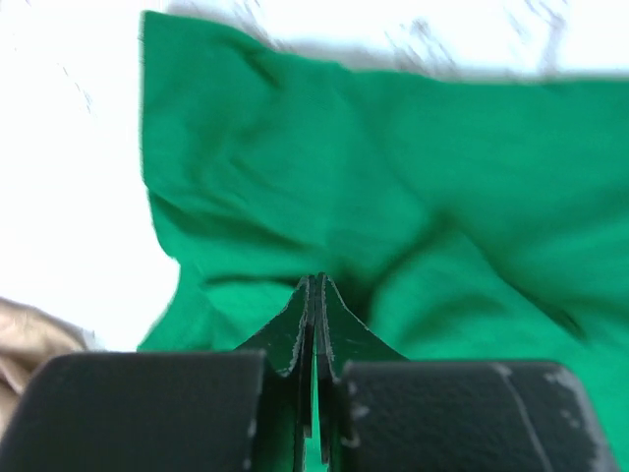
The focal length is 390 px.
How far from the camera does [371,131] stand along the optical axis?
15.9cm

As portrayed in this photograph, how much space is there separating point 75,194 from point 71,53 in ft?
0.23

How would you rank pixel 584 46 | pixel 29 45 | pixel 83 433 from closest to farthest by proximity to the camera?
pixel 83 433 < pixel 584 46 < pixel 29 45

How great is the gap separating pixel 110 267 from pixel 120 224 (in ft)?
0.10

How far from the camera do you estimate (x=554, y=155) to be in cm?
15.0

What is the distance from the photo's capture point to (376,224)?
0.574 ft

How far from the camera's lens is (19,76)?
18.1cm

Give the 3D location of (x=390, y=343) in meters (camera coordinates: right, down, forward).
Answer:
(0.036, 0.054, 0.198)

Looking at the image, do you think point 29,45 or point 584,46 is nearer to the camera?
point 584,46

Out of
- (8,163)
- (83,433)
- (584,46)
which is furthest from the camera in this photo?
(8,163)

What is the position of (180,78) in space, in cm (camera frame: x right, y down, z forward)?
(-5.9, -6.8, 16.3)

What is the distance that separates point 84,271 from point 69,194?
0.05m

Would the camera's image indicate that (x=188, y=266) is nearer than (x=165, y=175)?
No

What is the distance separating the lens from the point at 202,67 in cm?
16.0

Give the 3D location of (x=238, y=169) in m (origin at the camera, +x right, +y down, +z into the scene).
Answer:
(-0.037, -0.031, 0.173)

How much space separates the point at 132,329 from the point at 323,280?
6.36 inches

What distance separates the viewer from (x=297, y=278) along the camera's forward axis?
193 mm

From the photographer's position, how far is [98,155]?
0.19 metres

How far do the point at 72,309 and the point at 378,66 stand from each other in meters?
0.23

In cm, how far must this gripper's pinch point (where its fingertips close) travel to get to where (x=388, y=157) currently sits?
6.2

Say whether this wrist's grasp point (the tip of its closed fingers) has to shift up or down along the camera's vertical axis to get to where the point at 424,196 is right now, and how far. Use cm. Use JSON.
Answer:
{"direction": "up", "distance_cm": 3.7}

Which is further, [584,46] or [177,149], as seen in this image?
[177,149]

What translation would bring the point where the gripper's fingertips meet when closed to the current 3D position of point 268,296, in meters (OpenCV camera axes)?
(-0.025, 0.012, 0.050)

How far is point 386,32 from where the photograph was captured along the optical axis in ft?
0.47

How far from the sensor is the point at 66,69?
0.576 feet

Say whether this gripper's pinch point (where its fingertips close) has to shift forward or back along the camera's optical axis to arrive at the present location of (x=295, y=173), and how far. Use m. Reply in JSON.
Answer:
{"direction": "forward", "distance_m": 0.021}

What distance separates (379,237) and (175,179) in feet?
0.33
